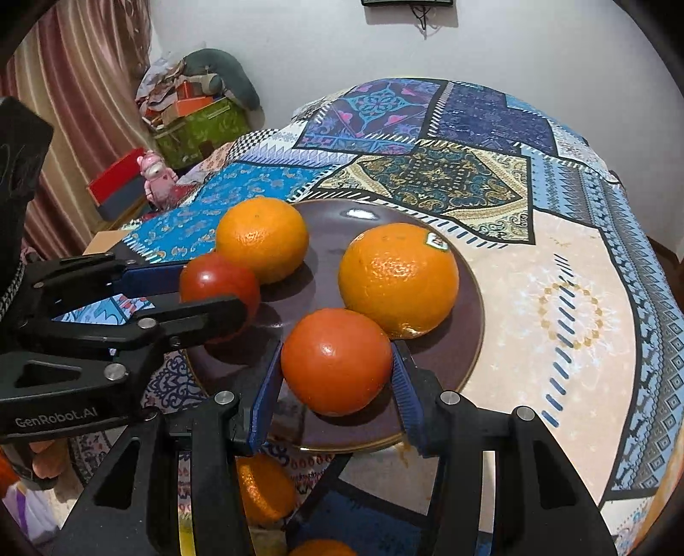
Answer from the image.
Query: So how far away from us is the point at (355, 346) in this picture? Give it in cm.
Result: 9.3 centimetres.
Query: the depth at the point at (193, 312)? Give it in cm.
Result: 9.5 centimetres.
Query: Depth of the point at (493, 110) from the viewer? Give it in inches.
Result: 12.8 inches.
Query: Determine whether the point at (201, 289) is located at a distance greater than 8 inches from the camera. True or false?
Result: False.
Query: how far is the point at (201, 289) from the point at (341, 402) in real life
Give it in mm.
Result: 81 millimetres.
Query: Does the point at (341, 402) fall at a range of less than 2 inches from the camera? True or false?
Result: False.
